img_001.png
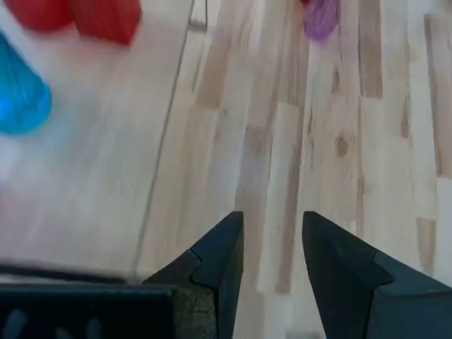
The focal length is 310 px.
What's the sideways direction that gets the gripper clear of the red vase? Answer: Right.
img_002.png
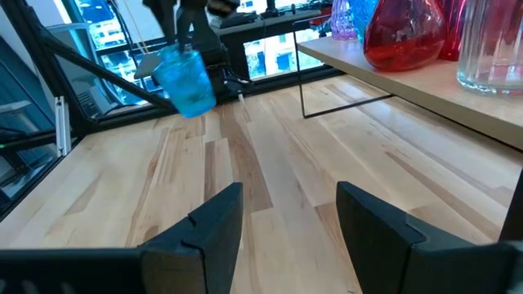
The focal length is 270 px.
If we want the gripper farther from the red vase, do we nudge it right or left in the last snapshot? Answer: Left.
